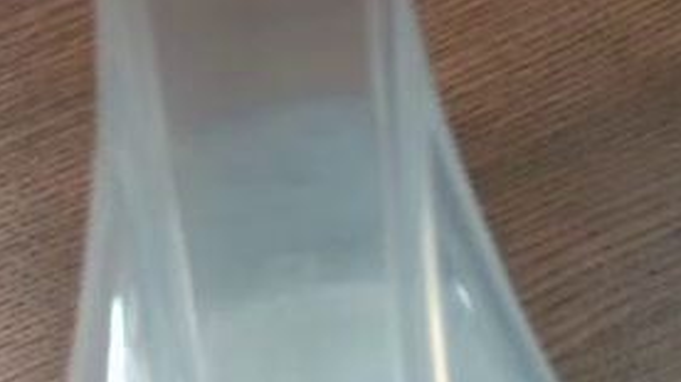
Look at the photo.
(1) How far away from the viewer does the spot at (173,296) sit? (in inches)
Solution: 7.8 inches.
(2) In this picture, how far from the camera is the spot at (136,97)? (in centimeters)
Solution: 19.9 centimeters.
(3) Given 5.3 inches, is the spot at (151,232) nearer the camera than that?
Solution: No.
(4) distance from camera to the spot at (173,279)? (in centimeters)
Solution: 19.7 centimeters.
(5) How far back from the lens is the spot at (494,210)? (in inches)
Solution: 7.9 inches.
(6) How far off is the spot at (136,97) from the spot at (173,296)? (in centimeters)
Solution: 5.0 centimeters.
